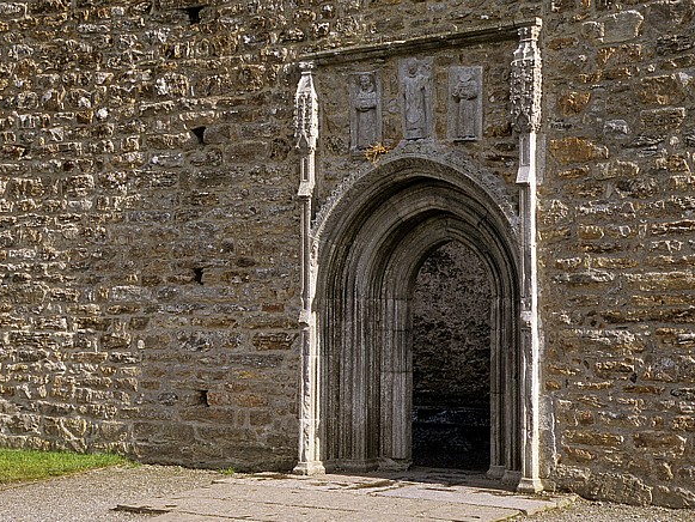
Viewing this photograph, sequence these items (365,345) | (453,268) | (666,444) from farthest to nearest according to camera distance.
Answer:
1. (453,268)
2. (365,345)
3. (666,444)

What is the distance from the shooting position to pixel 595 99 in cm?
786

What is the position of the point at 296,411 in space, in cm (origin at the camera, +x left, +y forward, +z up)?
(37, 891, -107)

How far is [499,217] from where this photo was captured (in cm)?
817

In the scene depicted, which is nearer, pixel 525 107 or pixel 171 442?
pixel 525 107

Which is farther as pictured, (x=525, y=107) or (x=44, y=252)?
(x=44, y=252)

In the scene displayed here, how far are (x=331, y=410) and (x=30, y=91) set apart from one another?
3697 mm

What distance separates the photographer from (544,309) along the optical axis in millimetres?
7967

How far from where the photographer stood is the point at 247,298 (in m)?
9.14

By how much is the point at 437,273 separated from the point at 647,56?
17.4ft

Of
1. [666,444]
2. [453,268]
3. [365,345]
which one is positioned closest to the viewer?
[666,444]

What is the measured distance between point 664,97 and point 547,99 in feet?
2.52

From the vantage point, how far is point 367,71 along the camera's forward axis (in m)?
8.66

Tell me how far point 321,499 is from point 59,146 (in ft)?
13.0

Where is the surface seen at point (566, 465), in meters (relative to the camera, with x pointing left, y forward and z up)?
(-1.37, 7.87, -1.28)

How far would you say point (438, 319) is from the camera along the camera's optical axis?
12537 mm

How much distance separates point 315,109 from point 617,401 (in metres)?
2.91

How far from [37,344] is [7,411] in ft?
2.09

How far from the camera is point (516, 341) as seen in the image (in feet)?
27.2

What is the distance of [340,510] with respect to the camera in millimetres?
7238

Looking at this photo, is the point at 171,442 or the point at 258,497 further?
the point at 171,442

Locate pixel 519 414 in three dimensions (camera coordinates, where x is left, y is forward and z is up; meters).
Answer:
(-1.12, 8.15, -1.00)

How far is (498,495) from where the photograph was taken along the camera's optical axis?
780cm
